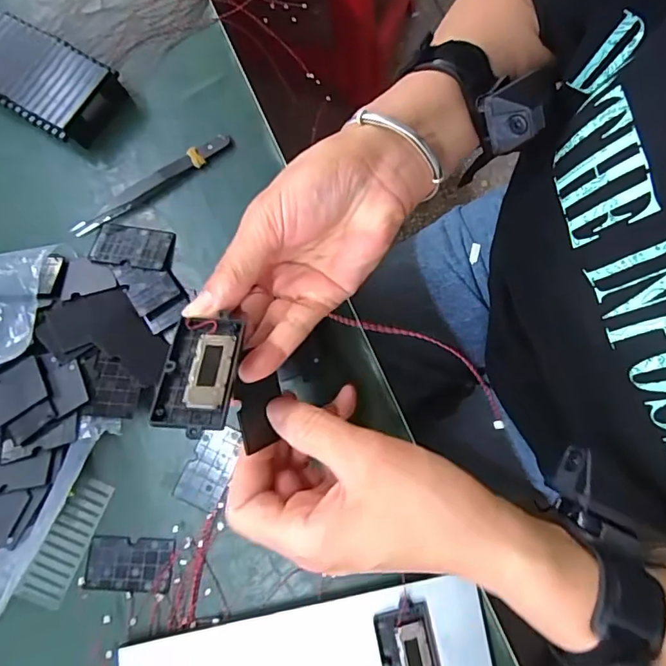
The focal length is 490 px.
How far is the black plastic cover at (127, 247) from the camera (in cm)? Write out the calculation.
Edges: (94, 241), (173, 253)
Real size parallel to the image plane ≈ 5.3 cm
Size in the image = √((173 - 94)² + (253 - 241)²) = 80 px
Distance = focal length × real size / size in the image = 490 × 5.3 / 80 = 32.5 cm
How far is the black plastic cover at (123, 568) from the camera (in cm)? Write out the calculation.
Edges: (86, 561), (172, 568)
Real size parallel to the image plane ≈ 5.1 cm
Size in the image = √((172 - 86)² + (568 - 561)²) = 86 px
Distance = focal length × real size / size in the image = 490 × 5.1 / 86 = 29.1 cm
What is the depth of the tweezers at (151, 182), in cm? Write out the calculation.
Edges: (73, 236), (230, 137)
Real size parallel to the image plane ≈ 12.6 cm
Size in the image = √((230 - 73)² + (236 - 137)²) = 186 px
Distance = focal length × real size / size in the image = 490 × 12.6 / 186 = 33.2 cm
